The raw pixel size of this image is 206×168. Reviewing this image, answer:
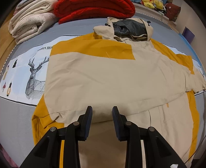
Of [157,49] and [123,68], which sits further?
[157,49]

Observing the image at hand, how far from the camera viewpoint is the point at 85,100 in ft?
0.555

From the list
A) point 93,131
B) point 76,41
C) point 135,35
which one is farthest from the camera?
point 135,35

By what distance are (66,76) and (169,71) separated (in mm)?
346

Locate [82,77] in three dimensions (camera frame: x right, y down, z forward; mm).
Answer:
(-48, -26, 187)

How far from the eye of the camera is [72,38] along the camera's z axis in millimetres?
285

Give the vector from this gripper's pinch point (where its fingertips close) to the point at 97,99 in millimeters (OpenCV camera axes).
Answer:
(-11, -10, 41)

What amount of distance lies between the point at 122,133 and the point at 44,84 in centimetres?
24.9

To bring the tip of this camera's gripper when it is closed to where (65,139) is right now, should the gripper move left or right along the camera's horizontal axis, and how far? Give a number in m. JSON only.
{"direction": "left", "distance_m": 0.032}

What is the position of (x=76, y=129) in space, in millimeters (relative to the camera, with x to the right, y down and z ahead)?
(-26, 42, 70)

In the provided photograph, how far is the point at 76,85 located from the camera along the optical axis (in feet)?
0.585

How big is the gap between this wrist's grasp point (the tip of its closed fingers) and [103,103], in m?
0.039

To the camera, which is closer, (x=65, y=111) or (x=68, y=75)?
(x=65, y=111)

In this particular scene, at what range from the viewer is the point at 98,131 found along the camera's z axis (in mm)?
146

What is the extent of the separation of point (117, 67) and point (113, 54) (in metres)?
0.043

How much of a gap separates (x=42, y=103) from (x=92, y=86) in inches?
5.21

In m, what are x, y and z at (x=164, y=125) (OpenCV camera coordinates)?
(0.161, 0.096, 0.143)

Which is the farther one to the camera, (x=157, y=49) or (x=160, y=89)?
(x=157, y=49)

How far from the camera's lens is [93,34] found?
275mm

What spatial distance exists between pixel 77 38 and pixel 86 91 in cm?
23.3

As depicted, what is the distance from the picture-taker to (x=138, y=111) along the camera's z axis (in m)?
0.163

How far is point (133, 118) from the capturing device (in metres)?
0.157

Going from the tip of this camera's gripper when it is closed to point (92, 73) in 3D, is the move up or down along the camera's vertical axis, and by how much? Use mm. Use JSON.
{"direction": "up", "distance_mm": 71}

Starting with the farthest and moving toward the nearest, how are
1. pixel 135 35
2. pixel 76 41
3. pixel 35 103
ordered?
pixel 135 35 > pixel 76 41 > pixel 35 103

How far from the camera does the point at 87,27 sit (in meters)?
0.328

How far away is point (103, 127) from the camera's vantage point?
150 millimetres

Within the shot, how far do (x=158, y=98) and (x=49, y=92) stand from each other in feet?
0.923
